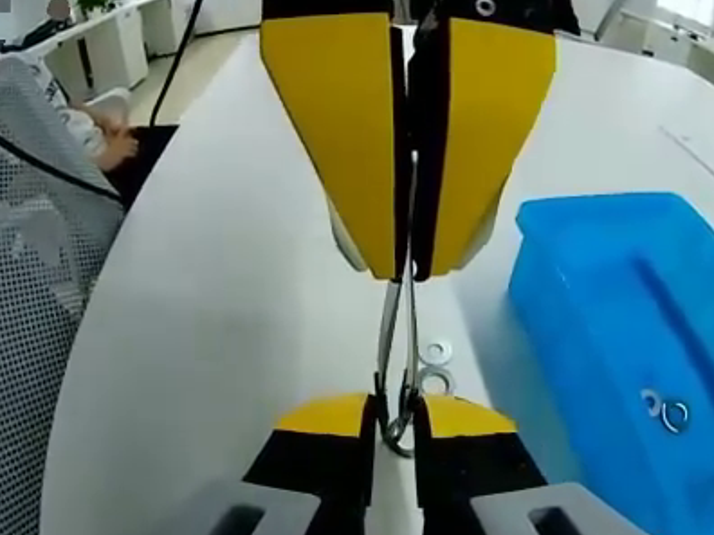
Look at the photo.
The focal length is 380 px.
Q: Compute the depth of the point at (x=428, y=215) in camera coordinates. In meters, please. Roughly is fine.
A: 0.07 m
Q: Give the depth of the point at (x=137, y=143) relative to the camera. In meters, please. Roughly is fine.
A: 0.73 m
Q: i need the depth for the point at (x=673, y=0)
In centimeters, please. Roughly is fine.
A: 255 cm
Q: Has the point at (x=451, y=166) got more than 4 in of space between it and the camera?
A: no
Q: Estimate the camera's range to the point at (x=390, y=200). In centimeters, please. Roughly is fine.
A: 6 cm
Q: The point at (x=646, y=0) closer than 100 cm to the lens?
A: no
